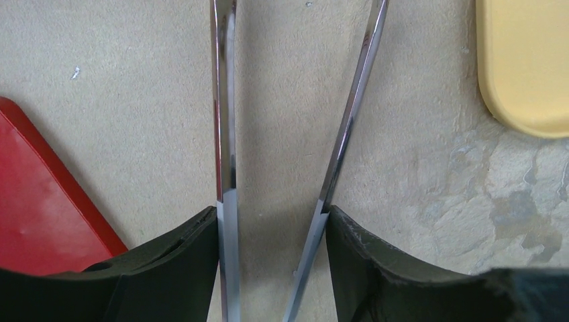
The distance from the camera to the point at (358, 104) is 5.7 inches.
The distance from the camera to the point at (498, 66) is 5.6 inches.
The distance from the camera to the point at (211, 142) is 5.8 inches.
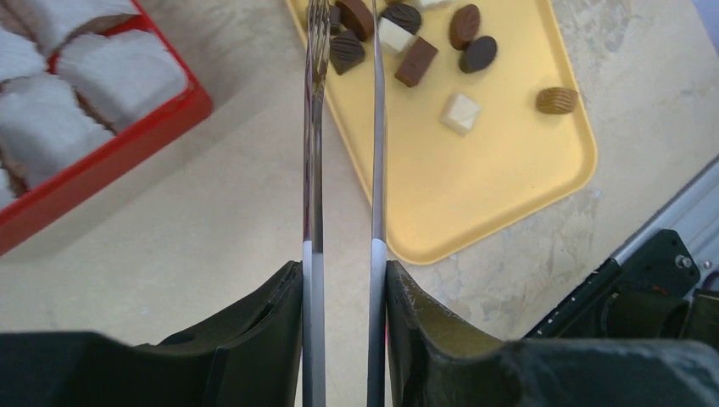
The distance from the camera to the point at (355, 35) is 11.2 inches.
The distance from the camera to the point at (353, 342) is 12.2 inches.
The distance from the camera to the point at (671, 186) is 15.0 inches.
